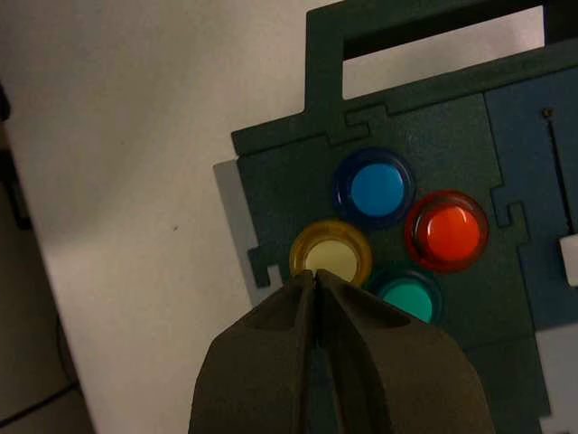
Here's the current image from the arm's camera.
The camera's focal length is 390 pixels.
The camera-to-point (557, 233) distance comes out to 14.9 cm.
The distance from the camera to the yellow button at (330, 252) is 14.8 cm.
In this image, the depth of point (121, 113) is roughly 24.2 cm.
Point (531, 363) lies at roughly 15.5 cm from the camera.
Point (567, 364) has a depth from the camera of 15.5 cm.
